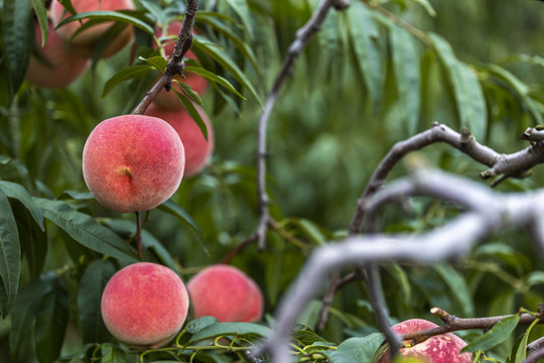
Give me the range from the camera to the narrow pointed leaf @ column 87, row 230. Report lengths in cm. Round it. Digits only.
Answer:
68
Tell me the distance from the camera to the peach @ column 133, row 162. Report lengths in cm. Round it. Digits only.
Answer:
63
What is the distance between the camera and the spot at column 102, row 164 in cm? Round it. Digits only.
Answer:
63
